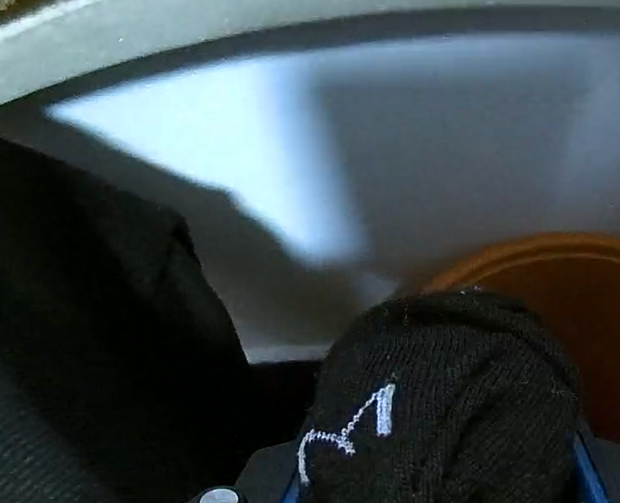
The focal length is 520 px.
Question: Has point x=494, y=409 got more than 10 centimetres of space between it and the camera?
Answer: no

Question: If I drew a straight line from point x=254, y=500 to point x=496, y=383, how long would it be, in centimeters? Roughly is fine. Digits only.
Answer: 5

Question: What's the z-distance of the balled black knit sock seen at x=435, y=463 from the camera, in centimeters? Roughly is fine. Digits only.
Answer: 7

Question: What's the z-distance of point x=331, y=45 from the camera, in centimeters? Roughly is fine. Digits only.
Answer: 14

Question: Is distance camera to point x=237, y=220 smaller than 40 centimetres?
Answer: yes

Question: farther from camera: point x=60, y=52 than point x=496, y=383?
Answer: yes

